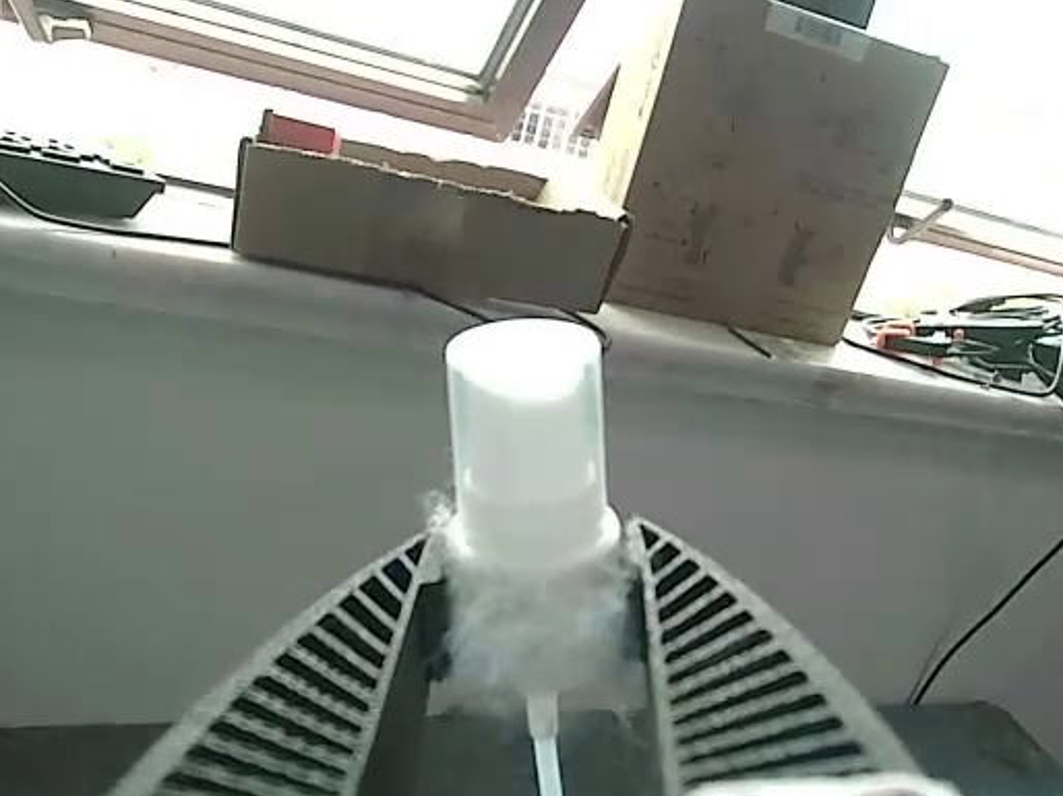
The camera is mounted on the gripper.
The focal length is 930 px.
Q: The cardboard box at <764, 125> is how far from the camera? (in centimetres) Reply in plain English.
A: The range from the camera to the cardboard box at <764, 125> is 55.9 cm.
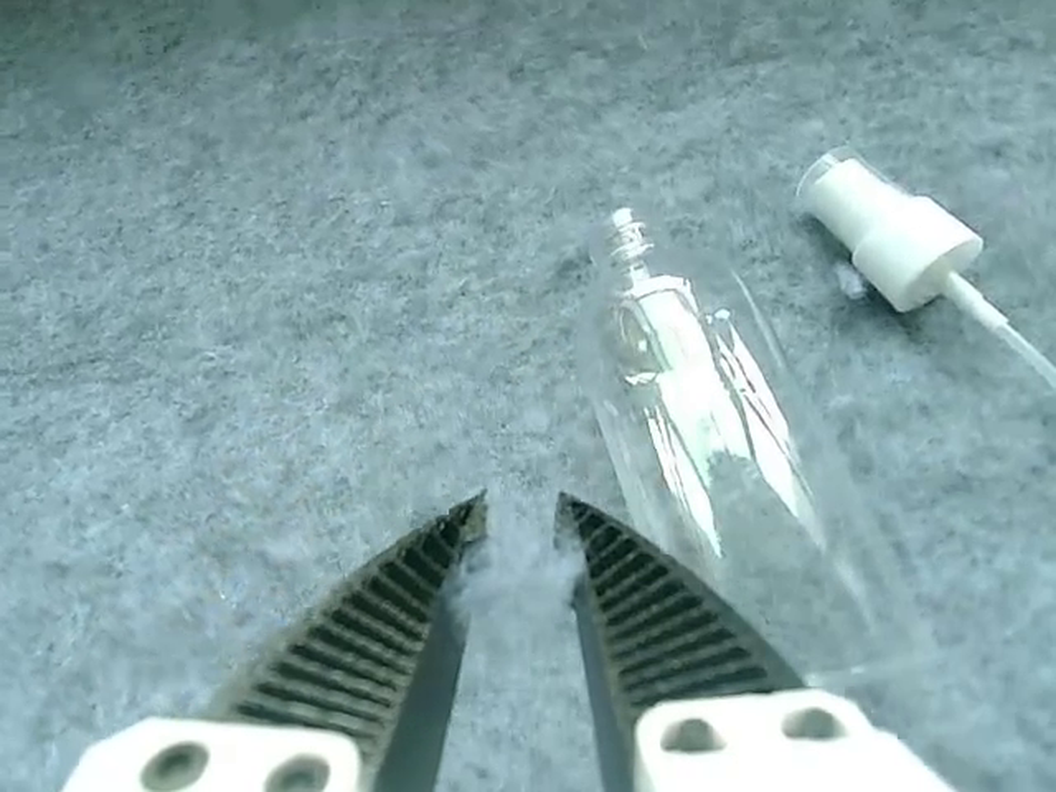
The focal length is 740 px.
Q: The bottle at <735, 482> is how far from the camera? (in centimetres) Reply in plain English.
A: The range from the camera to the bottle at <735, 482> is 17.1 cm.
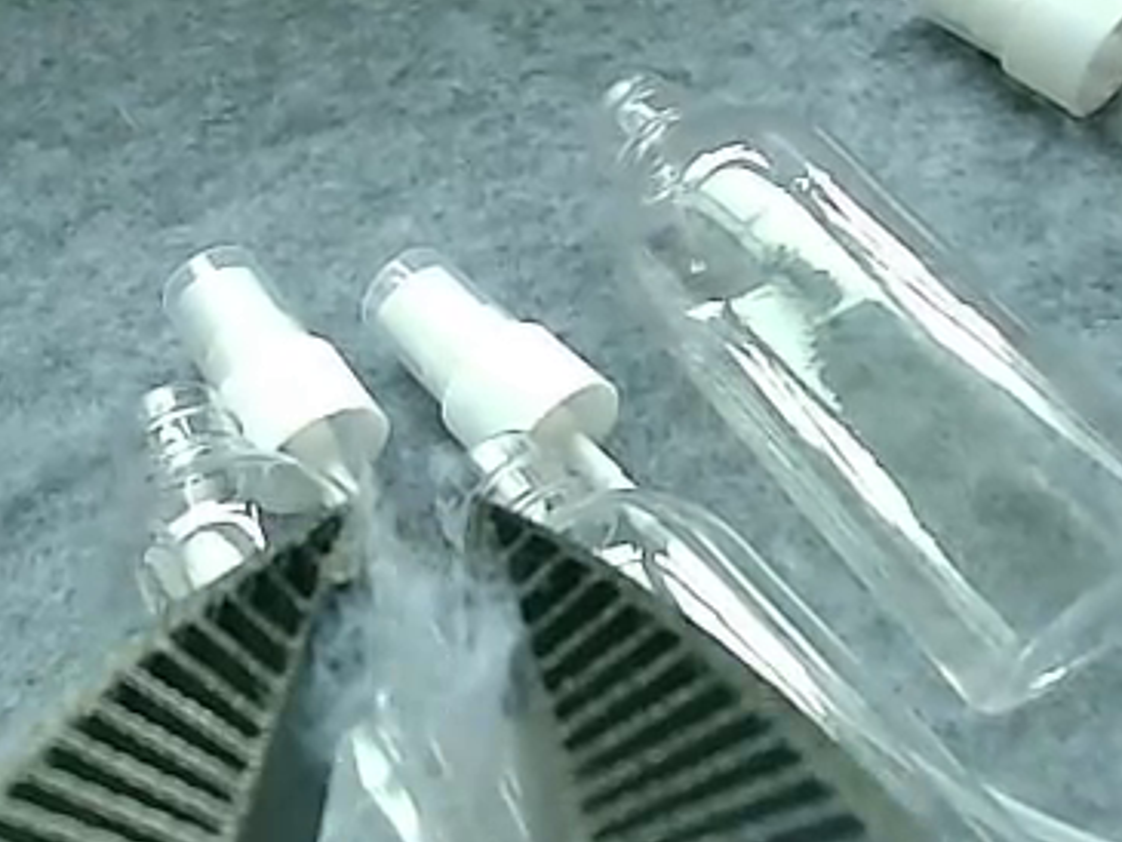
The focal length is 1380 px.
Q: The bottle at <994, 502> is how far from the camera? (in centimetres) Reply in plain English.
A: The range from the camera to the bottle at <994, 502> is 21.3 cm.
